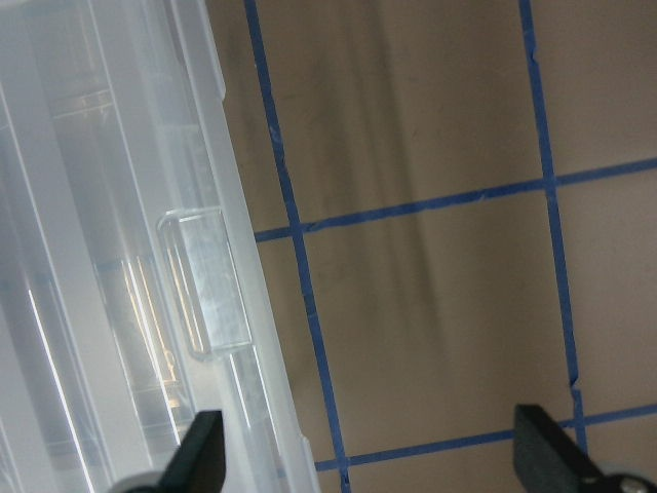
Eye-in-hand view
To line the gripper up with the blue tape grid located at (x=550, y=182), it should move 18.8 cm right and 8.5 cm up.
The fingertips would draw even with the blue tape grid located at (x=550, y=182) after a forward move of 28.8 cm.
